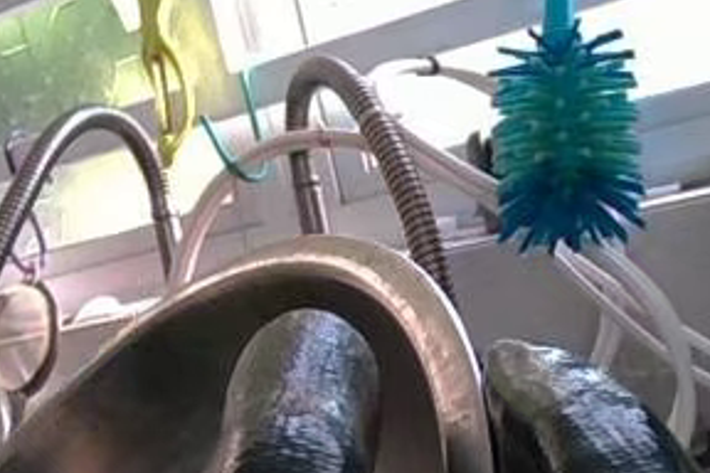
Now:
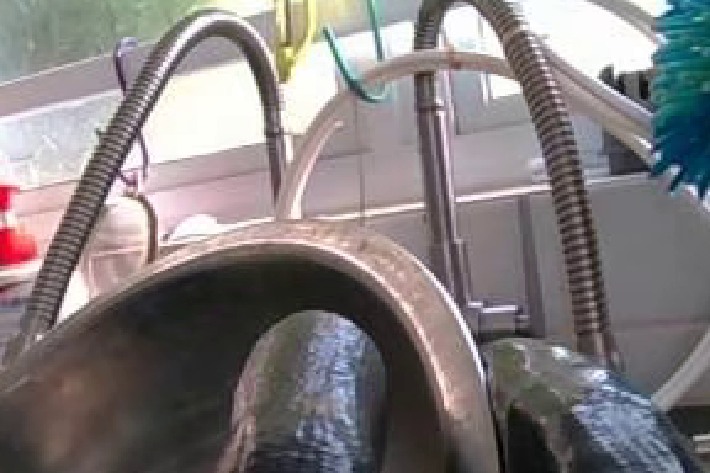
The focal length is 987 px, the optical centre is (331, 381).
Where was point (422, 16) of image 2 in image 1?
[291, 99]
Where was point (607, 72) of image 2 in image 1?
[473, 139]
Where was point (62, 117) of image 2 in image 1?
out of view
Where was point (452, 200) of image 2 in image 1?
hidden
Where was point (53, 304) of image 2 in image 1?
out of view
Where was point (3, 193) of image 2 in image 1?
out of view
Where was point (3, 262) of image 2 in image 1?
out of view
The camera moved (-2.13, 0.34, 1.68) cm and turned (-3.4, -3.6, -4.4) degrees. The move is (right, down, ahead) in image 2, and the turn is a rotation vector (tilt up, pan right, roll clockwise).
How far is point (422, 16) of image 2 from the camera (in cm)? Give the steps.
Same point in image 1: (291, 99)
Lens distortion: small
With the camera's turn undone = (291, 99) rotated by (3.4, 3.6, 4.4) degrees = (377, 35)
Shift in x = 377 - 422 = -45 px
Pixels from centre = 377 - 331 = 46 px
Depth = (focal length * move right - pixels from centre * move ahead) / shift = (987 * (-2.13) - 46 * 1.68) / (-45) = (-2102.31 - 77.28) / (-45) = -2179.59 / (-45) = 48.4 cm
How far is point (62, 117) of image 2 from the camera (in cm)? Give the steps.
Same point in image 1: out of view, so can't triangulate
Depth ~ 70.3 cm
